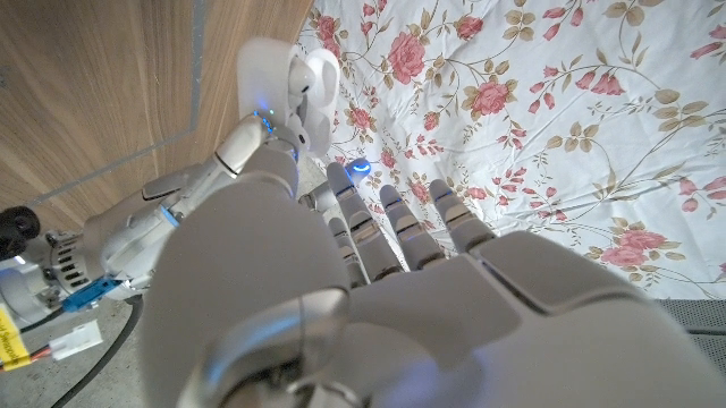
[request] Compute the depth of the surface at (520, 109) in camera coordinates. Roughly is fine. Say it as you would aloud.
[reply] Forty-five centimetres
[request] Compute the depth of the surface at (465, 156) in camera coordinates. Roughly is fine. Say it as you would aloud.
[reply] Fifty-five centimetres
[request] Compute the depth of the surface at (246, 119) in camera coordinates. Roughly is fine. Say it as you would aloud.
[reply] Fourteen centimetres
[request] Compute the depth of the surface at (592, 232) in camera coordinates. Roughly is fine. Say it as you would aloud.
[reply] Forty-nine centimetres
